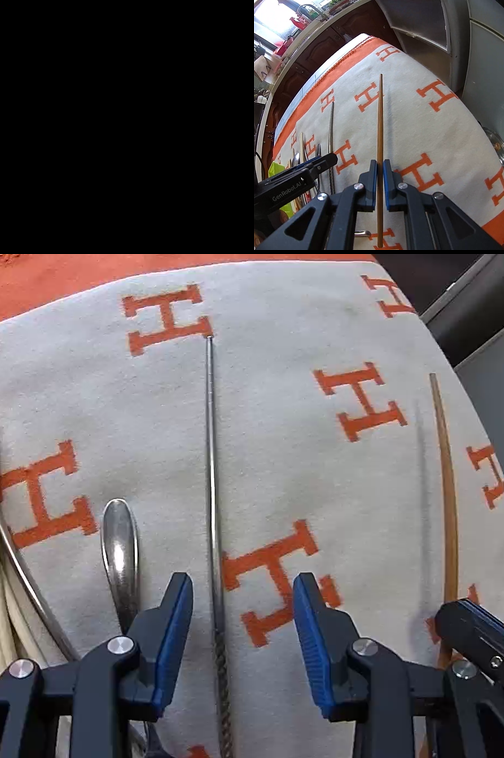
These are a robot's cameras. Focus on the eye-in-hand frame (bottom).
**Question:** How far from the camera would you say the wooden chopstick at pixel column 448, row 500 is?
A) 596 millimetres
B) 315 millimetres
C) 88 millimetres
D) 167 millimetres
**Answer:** D

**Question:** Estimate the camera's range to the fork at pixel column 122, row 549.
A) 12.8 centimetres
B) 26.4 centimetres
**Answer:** A

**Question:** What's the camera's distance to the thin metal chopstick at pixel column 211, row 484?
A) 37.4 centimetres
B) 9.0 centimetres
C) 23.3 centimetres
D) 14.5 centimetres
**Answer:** D

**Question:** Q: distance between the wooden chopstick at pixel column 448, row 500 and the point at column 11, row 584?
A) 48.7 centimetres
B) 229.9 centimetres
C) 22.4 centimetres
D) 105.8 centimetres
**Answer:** C

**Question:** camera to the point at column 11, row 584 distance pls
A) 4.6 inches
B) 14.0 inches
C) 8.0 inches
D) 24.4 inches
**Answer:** A

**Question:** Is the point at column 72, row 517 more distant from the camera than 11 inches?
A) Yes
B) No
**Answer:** B

